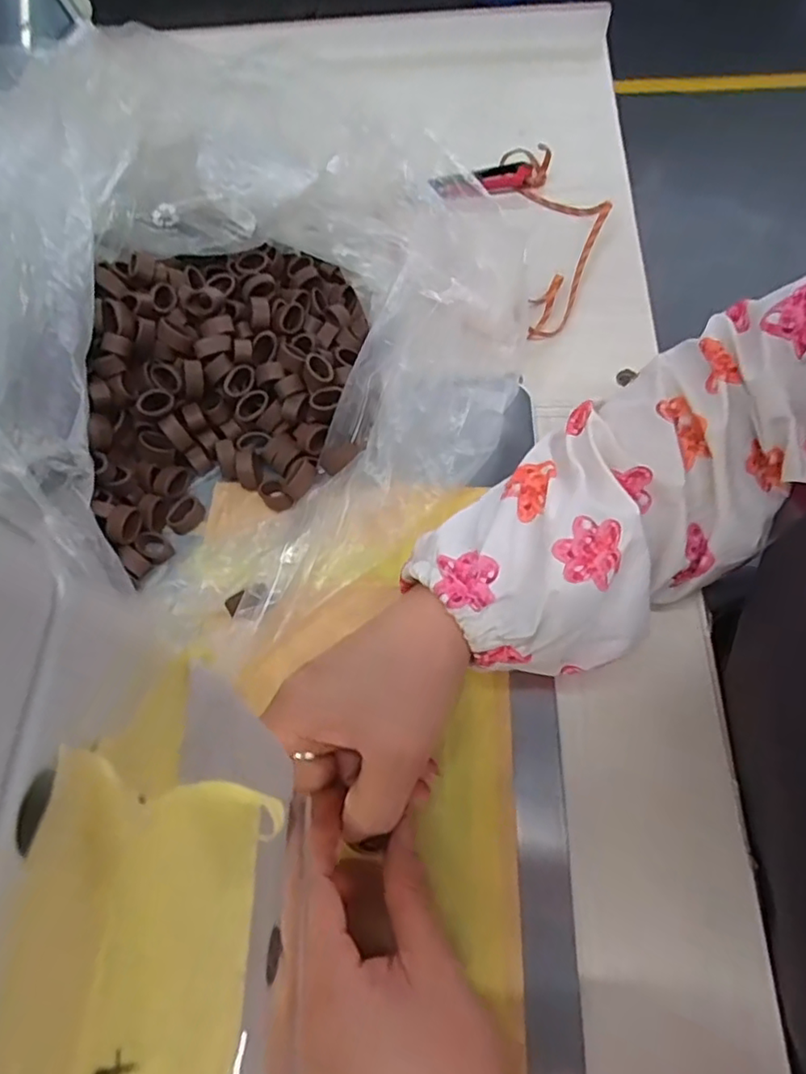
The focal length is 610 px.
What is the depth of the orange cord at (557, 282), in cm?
40.1
